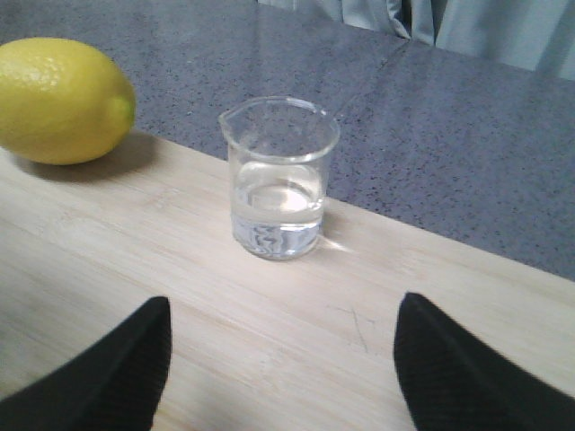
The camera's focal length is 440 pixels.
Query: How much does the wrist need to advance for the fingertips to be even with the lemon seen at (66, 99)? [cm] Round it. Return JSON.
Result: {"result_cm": 12}
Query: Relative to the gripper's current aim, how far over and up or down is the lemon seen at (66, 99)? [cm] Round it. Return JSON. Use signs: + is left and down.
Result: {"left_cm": 10, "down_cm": -4}
